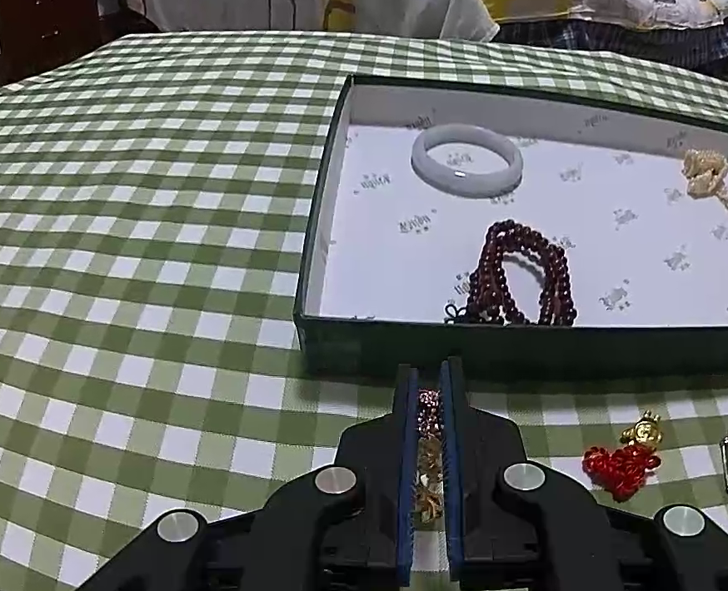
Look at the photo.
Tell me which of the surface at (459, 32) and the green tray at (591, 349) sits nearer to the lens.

Looks like the green tray at (591, 349).

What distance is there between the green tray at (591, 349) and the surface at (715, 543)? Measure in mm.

134 millimeters or so.

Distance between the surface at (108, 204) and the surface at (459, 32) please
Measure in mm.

Approximately 472 millimeters.

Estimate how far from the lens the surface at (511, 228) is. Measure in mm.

Somewhere near 253 millimeters.

